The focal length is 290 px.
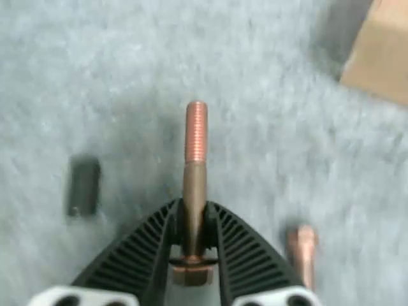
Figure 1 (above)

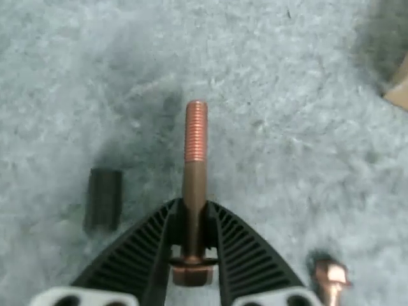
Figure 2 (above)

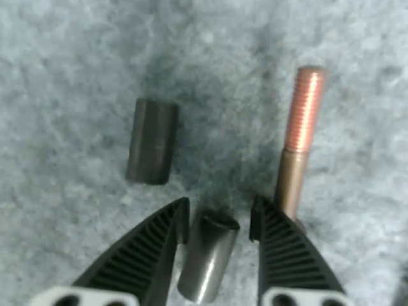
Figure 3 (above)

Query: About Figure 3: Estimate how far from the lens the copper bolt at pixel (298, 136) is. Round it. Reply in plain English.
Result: Close to 4 in.
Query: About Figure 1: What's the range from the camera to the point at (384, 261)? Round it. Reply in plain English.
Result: 6 in, roughly.
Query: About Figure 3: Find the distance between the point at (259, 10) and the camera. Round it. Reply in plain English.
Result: Estimated at 5 in.
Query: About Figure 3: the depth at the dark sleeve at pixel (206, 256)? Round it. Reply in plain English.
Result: About 5 in.
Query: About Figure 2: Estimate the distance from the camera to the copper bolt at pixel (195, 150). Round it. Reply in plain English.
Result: It's roughly 5 in from the lens.
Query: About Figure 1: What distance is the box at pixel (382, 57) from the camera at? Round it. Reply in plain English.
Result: 6 in from the camera.
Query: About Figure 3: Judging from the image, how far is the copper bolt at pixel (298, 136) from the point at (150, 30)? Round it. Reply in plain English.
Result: Just about 3 in.
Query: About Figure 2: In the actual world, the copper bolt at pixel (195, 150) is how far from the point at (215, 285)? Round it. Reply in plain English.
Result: Around 3 in.
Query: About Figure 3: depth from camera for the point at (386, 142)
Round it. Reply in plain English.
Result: Somewhere near 5 in.
